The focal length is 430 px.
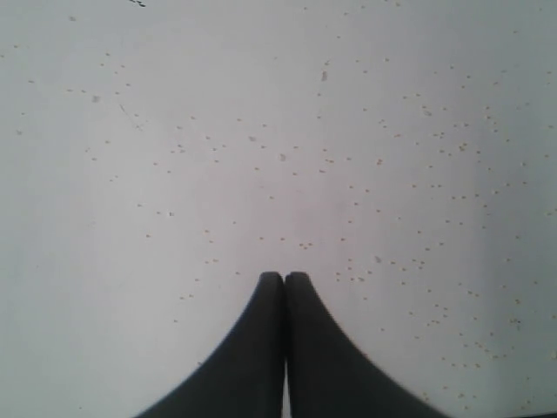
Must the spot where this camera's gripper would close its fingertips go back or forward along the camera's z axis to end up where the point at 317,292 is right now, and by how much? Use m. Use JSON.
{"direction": "forward", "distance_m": 0.165}

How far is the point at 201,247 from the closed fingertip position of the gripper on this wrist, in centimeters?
17.2

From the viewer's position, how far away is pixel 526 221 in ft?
0.92

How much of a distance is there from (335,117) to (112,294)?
188 mm

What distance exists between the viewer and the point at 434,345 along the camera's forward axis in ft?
0.93

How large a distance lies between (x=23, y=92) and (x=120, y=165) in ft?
0.26

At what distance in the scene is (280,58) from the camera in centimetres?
28.1

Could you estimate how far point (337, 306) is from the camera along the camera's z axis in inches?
11.21

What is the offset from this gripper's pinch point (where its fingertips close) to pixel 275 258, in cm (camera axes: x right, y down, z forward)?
(-0.3, 1.4, 16.4)

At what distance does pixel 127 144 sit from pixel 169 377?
156mm

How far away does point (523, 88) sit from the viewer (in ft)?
0.92

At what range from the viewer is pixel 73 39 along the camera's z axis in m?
0.28

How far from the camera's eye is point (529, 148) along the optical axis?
281 mm

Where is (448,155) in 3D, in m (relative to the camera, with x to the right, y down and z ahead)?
(0.112, -0.022, 0.282)

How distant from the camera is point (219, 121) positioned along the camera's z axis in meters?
0.28

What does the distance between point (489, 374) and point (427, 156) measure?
14.9 cm

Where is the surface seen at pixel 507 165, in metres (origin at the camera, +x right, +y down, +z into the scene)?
(0.150, -0.016, 0.281)

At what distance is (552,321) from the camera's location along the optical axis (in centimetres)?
28.3

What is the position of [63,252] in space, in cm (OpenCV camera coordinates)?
(-14.0, 4.1, 28.4)

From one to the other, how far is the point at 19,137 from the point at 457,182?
28.8 centimetres

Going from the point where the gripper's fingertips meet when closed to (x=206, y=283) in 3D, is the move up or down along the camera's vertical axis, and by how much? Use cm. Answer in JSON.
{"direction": "down", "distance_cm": 3.0}

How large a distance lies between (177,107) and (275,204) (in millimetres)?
90
